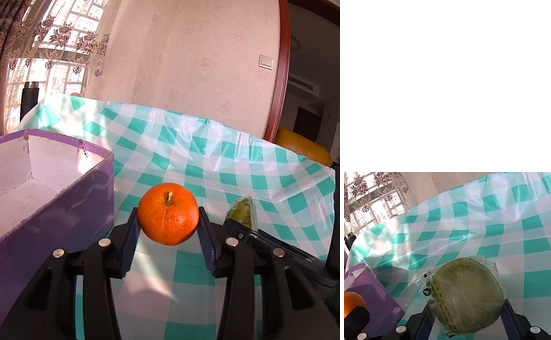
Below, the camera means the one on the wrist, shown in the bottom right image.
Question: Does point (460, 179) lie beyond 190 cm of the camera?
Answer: No.

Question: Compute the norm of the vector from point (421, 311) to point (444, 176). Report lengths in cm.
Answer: A string stretched from point (421, 311) to point (444, 176) would measure 97.8 cm.

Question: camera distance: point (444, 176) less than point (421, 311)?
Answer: No.

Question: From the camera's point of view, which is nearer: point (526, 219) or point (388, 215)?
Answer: Of point (526, 219) and point (388, 215), nearest the camera position is point (526, 219).

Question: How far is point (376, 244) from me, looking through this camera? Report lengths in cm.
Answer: From the look of it, point (376, 244) is 46.1 cm from the camera.

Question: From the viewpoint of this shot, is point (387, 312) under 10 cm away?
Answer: No.

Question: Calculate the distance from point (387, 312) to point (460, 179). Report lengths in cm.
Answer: From point (387, 312) to point (460, 179) it is 106.1 cm.

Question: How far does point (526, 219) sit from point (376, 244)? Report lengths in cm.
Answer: A string stretched from point (376, 244) to point (526, 219) would measure 50.0 cm.

